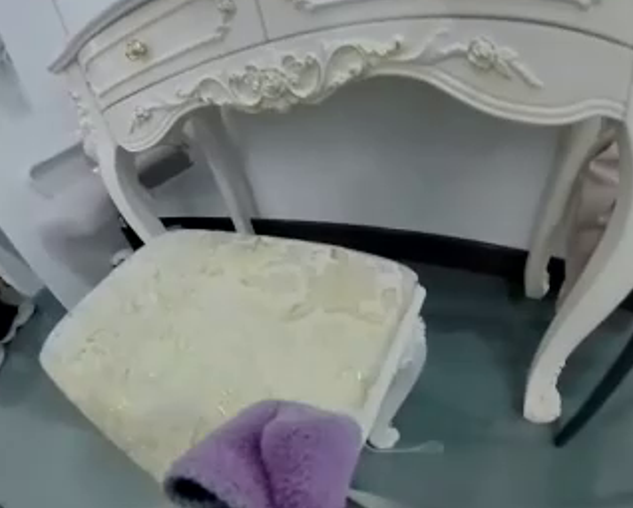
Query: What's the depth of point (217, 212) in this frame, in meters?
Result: About 1.182 meters
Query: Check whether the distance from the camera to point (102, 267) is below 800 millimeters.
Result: No
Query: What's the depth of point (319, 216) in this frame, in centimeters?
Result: About 101.5 centimeters
